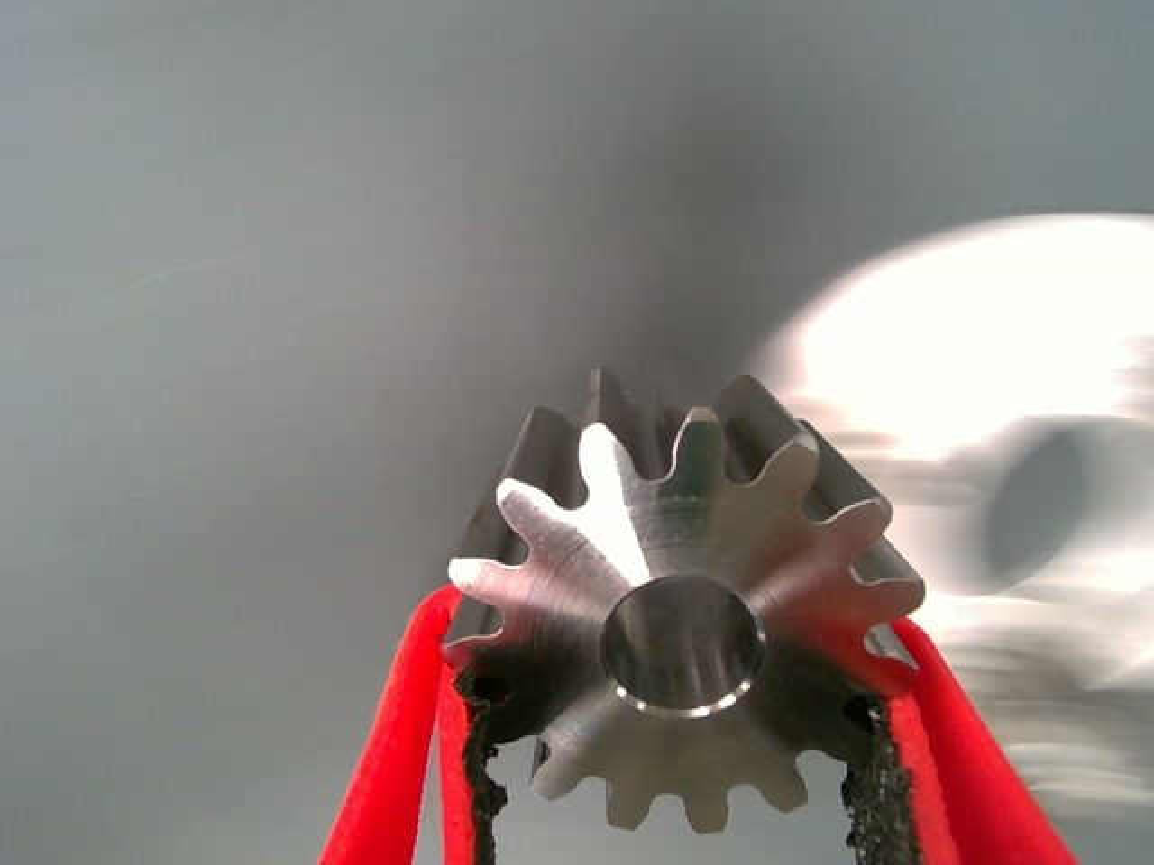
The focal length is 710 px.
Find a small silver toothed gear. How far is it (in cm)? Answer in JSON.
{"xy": [682, 581], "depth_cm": 7.0}
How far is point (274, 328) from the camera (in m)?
0.163
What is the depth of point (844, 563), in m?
0.068
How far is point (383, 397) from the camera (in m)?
0.169
